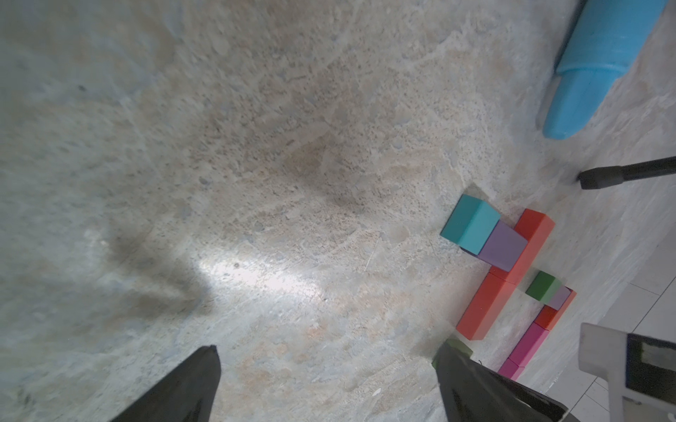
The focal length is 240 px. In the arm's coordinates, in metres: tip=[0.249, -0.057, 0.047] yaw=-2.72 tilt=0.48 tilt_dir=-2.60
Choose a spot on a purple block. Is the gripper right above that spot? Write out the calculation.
Purple block: at (503, 248)
Where the gripper would land: (297, 296)
Gap right in the image ≈ 0.156 m
Gap up in the image ≈ -0.005 m (as if seen from straight overhead; perspective puts the point's pixel above the landing spot)
Image right, in the arm's axes = (cos(yaw), sin(yaw)) = (cos(-2.72), sin(-2.72)) = (-0.912, -0.409)
Image up, in the arm's axes = (-sin(yaw), cos(yaw)) = (0.409, -0.912)
Move = gap right · image right + gap up · image up = 0.156 · (-0.912, -0.409) + (-0.005) · (0.409, -0.912) = (-0.144, -0.059) m
Goal = tip + move = (0.249, -0.057) + (-0.144, -0.059) = (0.105, -0.116) m
Distance to move = √((-0.144)² + (-0.059)²) = 0.156 m
Lined up (within 0.02 m)? 0.156 ≥ 0.02, so no
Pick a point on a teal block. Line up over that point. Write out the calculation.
Teal block: at (470, 224)
Where the gripper would land: (297, 296)
Gap right in the image ≈ 0.110 m
Gap up in the image ≈ 0.022 m
Image right, in the arm's axes = (cos(yaw), sin(yaw)) = (cos(-2.72), sin(-2.72)) = (-0.912, -0.409)
Image up, in the arm's axes = (-sin(yaw), cos(yaw)) = (0.409, -0.912)
Move = gap right · image right + gap up · image up = 0.110 · (-0.912, -0.409) + 0.022 · (0.409, -0.912) = (-0.091, -0.065) m
Goal = tip + move = (0.249, -0.057) + (-0.091, -0.065) = (0.158, -0.122) m
Distance to move = √((-0.091)² + (-0.065)²) = 0.112 m
Lined up before the move (within 0.02 m)? 0.112 ≥ 0.02, so no
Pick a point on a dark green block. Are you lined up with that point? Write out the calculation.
Dark green block: at (545, 285)
Where the gripper would land: (297, 296)
Gap right in the image ≈ 0.277 m
Gap up in the image ≈ -0.081 m (as if seen from straight overhead; perspective puts the point's pixel above the landing spot)
Image right, in the arm's axes = (cos(yaw), sin(yaw)) = (cos(-2.72), sin(-2.72)) = (-0.912, -0.409)
Image up, in the arm's axes = (-sin(yaw), cos(yaw)) = (0.409, -0.912)
Move = gap right · image right + gap up · image up = 0.277 · (-0.912, -0.409) + (-0.081) · (0.409, -0.912) = (-0.286, -0.039) m
Goal = tip + move = (0.249, -0.057) + (-0.286, -0.039) = (-0.037, -0.096) m
Distance to move = √((-0.286)² + (-0.039)²) = 0.289 m
Lined up (within 0.02 m)? 0.289 ≥ 0.02, so no
